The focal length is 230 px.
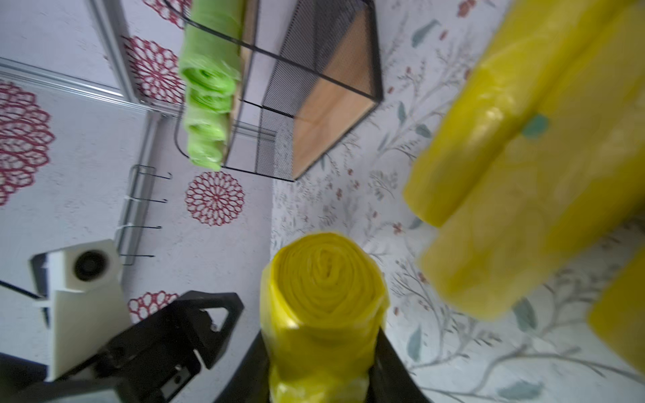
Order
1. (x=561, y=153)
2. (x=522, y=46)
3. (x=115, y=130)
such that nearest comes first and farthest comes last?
(x=561, y=153), (x=522, y=46), (x=115, y=130)

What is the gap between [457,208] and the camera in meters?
0.142

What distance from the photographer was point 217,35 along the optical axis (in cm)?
20.5

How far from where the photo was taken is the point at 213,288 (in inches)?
26.03

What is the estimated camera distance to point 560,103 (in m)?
0.100

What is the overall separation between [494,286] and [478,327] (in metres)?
0.075

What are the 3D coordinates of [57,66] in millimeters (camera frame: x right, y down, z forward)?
(-677, -314, 578)

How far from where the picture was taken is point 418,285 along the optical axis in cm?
20.8

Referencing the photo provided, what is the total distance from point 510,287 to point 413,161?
0.484 ft

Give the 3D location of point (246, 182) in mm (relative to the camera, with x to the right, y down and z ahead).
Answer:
(-257, -50, 792)

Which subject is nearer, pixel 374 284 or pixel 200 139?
pixel 374 284

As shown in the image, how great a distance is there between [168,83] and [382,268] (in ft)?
2.415

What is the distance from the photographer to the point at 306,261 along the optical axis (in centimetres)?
7.8

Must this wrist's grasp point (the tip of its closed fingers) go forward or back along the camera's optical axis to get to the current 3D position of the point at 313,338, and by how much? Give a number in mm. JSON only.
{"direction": "back", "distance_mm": 30}

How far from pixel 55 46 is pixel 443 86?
0.843 m

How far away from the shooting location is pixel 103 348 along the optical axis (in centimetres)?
16.1

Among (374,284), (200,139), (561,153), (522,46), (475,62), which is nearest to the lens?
(374,284)

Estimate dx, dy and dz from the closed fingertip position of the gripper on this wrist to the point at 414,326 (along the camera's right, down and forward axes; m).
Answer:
(0.086, 0.059, 0.111)

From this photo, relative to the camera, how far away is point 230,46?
0.225 meters

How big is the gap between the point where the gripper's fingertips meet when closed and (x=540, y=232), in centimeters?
10.1

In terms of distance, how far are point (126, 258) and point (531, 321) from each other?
0.751m

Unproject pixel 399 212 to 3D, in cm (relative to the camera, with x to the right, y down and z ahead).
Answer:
(8.4, 1.4, 23.8)

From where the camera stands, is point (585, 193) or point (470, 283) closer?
point (585, 193)

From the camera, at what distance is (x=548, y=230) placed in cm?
9.4

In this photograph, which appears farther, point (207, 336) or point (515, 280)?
point (207, 336)

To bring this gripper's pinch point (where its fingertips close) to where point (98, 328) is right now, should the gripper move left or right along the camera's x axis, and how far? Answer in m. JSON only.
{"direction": "left", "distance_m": 0.163}

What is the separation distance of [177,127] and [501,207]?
0.830 m
